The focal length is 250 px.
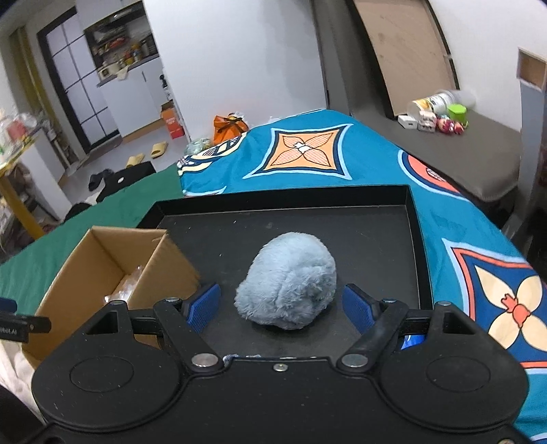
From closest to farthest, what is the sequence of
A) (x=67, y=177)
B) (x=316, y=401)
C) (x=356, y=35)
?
(x=316, y=401) < (x=356, y=35) < (x=67, y=177)

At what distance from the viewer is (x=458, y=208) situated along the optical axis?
0.934 ft

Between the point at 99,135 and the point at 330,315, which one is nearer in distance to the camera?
the point at 330,315

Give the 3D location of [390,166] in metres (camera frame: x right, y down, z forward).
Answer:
(0.179, -0.096, 0.380)

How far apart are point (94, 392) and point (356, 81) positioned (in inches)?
28.69

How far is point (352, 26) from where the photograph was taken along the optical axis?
0.499 meters

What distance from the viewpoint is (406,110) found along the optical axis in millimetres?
572

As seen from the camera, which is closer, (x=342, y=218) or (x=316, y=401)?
(x=316, y=401)

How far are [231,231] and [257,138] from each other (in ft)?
0.904

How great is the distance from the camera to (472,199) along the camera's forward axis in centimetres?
33.0

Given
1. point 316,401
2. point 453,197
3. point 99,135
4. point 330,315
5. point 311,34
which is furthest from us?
point 99,135

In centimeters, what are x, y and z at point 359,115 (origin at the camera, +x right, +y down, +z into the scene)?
(20.8, -29.3, 61.4)

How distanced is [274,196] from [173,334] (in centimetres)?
30.1

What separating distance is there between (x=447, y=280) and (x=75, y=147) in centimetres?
360.1

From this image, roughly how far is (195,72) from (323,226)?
1.307 m

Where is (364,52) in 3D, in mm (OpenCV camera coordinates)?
(222, -459, 535)

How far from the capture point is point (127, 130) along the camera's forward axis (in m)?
2.195

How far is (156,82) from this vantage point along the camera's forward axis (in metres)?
2.005

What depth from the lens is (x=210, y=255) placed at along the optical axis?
1.104 feet

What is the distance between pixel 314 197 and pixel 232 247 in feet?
0.423

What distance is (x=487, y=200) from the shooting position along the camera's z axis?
317 mm

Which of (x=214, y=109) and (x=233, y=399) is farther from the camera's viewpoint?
(x=214, y=109)

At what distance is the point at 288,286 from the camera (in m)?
0.198
